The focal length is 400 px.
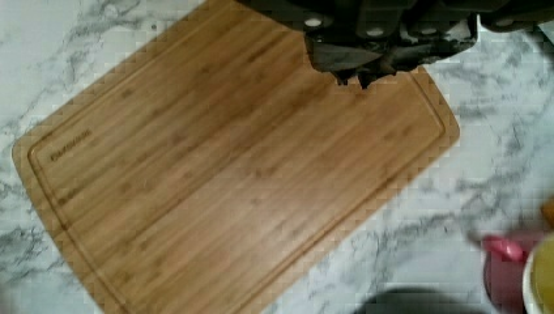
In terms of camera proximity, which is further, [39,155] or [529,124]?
[529,124]

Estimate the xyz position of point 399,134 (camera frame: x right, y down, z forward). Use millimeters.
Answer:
(127, -21, 443)

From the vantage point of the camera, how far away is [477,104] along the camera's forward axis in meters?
0.468

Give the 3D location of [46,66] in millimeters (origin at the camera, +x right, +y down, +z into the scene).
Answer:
(-267, -98, 455)

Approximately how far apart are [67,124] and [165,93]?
0.355 ft

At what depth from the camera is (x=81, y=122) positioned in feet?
1.416

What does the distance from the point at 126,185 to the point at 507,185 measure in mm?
418

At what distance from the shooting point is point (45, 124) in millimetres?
434

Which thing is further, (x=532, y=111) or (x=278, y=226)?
(x=532, y=111)

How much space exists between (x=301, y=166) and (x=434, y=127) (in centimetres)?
15.5

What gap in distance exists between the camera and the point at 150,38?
464mm

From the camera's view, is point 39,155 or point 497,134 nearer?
point 39,155

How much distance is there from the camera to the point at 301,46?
1.478ft

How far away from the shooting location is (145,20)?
467 millimetres

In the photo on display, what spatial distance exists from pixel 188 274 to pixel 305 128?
7.62 inches

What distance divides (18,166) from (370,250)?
1.259 feet

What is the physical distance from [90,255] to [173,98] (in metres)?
0.182

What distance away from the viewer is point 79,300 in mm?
411

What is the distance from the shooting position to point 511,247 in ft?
1.244

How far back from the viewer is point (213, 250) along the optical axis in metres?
0.416

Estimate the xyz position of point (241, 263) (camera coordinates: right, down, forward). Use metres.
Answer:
(-0.044, 0.114, 0.416)
